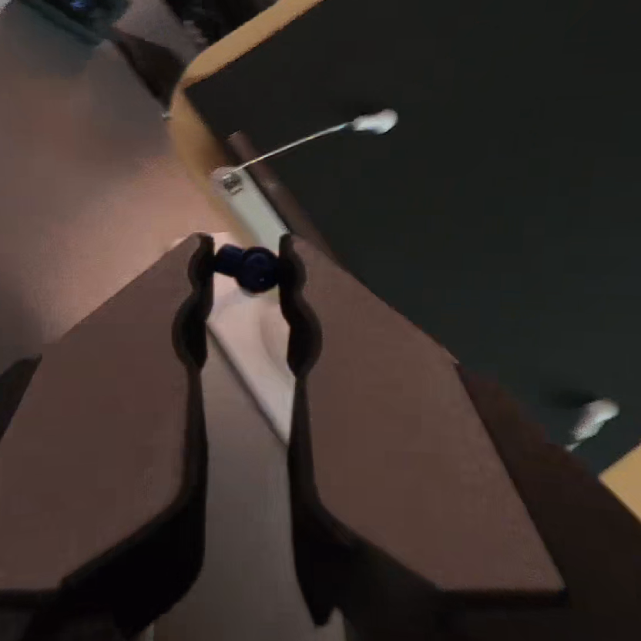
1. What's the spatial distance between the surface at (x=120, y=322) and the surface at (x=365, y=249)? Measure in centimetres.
About 23.7 cm.
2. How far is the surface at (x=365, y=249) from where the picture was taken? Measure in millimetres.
About 327 mm.
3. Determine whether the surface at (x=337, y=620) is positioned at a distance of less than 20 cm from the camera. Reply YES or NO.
NO.
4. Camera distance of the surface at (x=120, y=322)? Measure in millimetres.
About 100 mm.
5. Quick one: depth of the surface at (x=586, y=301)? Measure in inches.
About 13.4 in.
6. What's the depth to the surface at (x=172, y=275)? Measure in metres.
About 0.114 m.
